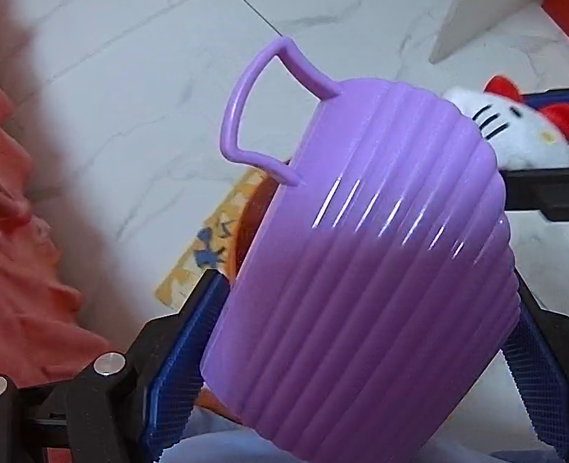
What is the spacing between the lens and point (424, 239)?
0.230 ft

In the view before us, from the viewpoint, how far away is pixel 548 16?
912 mm

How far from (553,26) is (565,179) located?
111.6cm

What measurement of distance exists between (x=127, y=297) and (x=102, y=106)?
400 mm

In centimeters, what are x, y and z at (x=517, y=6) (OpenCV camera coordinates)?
(58.2, -56.5, 88.2)

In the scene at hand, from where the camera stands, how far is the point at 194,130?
81.0 centimetres

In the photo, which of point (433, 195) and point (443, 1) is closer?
point (433, 195)

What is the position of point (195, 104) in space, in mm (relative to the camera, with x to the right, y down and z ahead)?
(-182, -246, 829)

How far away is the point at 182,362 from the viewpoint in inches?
3.38

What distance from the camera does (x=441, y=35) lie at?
77.4 centimetres

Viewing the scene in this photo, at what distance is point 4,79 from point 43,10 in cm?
23.3

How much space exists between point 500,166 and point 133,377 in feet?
0.432

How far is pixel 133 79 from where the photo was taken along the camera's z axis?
0.852 metres

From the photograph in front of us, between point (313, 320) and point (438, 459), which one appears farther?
point (438, 459)

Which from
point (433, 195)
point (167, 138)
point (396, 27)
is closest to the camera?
point (433, 195)

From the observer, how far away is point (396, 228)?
2.81 inches

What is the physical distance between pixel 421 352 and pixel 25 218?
56.9cm

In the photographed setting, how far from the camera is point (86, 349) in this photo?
0.460 metres

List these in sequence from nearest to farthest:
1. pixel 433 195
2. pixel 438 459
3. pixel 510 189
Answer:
1. pixel 433 195
2. pixel 510 189
3. pixel 438 459

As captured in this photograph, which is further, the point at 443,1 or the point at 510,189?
the point at 443,1

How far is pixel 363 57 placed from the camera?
33.93 inches

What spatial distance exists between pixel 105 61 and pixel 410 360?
991mm

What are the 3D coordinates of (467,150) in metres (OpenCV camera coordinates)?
(0.032, -0.014, 0.071)
